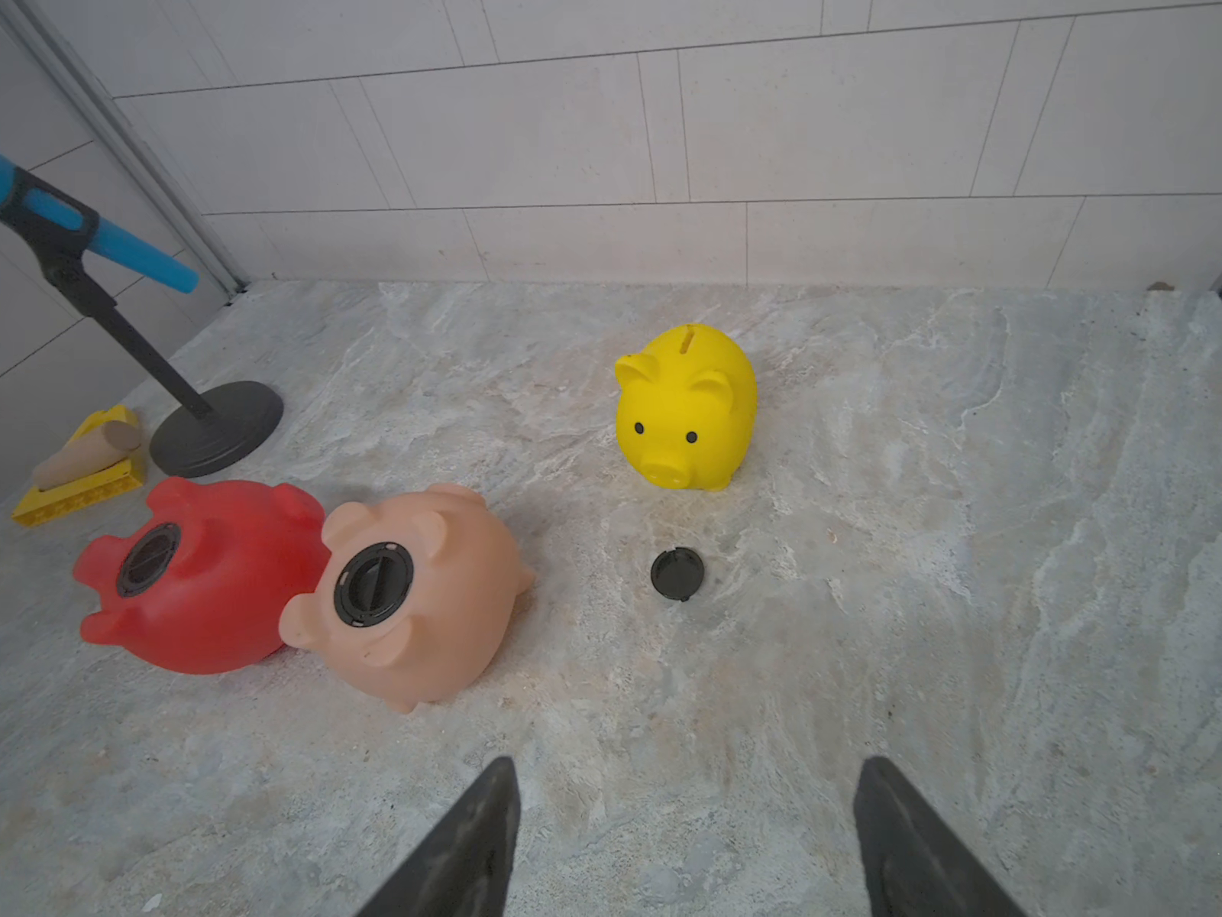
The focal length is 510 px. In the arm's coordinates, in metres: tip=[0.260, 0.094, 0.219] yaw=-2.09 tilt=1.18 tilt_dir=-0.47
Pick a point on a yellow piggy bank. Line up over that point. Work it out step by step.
Yellow piggy bank: at (686, 406)
Where the gripper would land: (737, 897)
Offset right in the picture ≈ -0.016 m
Offset up in the picture ≈ 0.230 m
Picture right, in the arm's axes = (cos(yaw), sin(yaw)) = (cos(-2.09), sin(-2.09)) = (-0.496, -0.868)
Picture up, in the arm's axes = (-sin(yaw), cos(yaw)) = (0.868, -0.496)
Move = offset right × picture right + offset up × picture up = -0.016 × (-0.496, -0.868) + 0.230 × (0.868, -0.496) = (0.208, -0.100) m
New position = tip + move = (0.260, 0.094) + (0.208, -0.100) = (0.468, -0.006) m
Distance to move = √(0.208² + (-0.100)²) = 0.231 m
Lined up before moving (within 0.02 m)? 0.231 ≥ 0.02, so no
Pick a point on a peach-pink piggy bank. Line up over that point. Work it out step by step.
Peach-pink piggy bank: at (406, 613)
Where the gripper would land: (737, 897)
Offset right in the picture ≈ -0.159 m
Offset up in the picture ≈ 0.100 m
Picture right, in the arm's axes = (cos(yaw), sin(yaw)) = (cos(-2.09), sin(-2.09)) = (-0.496, -0.868)
Picture up, in the arm's axes = (-sin(yaw), cos(yaw)) = (0.868, -0.496)
Move = offset right × picture right + offset up × picture up = -0.159 × (-0.496, -0.868) + 0.100 × (0.868, -0.496) = (0.166, 0.088) m
New position = tip + move = (0.260, 0.094) + (0.166, 0.088) = (0.426, 0.182) m
Distance to move = √(0.166² + 0.088²) = 0.188 m
Lined up before moving (within 0.02 m)? 0.188 ≥ 0.02, so no
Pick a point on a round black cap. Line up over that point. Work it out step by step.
Round black cap: at (676, 575)
Where the gripper would land: (737, 897)
Offset right in the picture ≈ -0.033 m
Offset up in the picture ≈ 0.167 m
Picture right, in the arm's axes = (cos(yaw), sin(yaw)) = (cos(-2.09), sin(-2.09)) = (-0.496, -0.868)
Picture up, in the arm's axes = (-sin(yaw), cos(yaw)) = (0.868, -0.496)
Move = offset right × picture right + offset up × picture up = -0.033 × (-0.496, -0.868) + 0.167 × (0.868, -0.496) = (0.161, -0.054) m
New position = tip + move = (0.260, 0.094) + (0.161, -0.054) = (0.421, 0.040) m
Distance to move = √(0.161² + (-0.054)²) = 0.170 m
Lined up before moving (within 0.02 m)? 0.170 ≥ 0.02, so no
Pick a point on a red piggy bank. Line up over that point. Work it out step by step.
Red piggy bank: at (198, 584)
Where the gripper would land: (737, 897)
Offset right in the picture ≈ -0.294 m
Offset up in the picture ≈ 0.126 m
Picture right, in the arm's axes = (cos(yaw), sin(yaw)) = (cos(-2.09), sin(-2.09)) = (-0.496, -0.868)
Picture up, in the arm's axes = (-sin(yaw), cos(yaw)) = (0.868, -0.496)
Move = offset right × picture right + offset up × picture up = -0.294 × (-0.496, -0.868) + 0.126 × (0.868, -0.496) = (0.255, 0.193) m
New position = tip + move = (0.260, 0.094) + (0.255, 0.193) = (0.515, 0.287) m
Distance to move = √(0.255² + 0.193²) = 0.320 m
Lined up before moving (within 0.02 m)? 0.320 ≥ 0.02, so no
